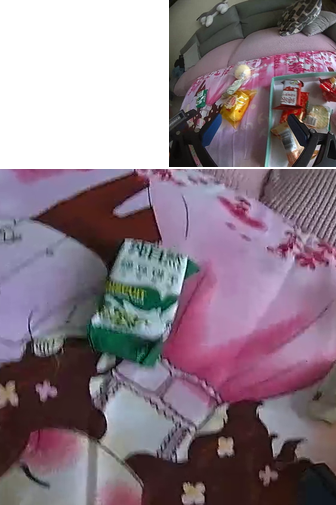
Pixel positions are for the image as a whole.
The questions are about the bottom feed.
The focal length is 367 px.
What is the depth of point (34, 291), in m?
0.211
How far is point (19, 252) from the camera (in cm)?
22.3
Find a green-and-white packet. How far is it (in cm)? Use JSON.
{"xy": [141, 301], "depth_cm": 19.3}
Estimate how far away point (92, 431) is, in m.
0.183
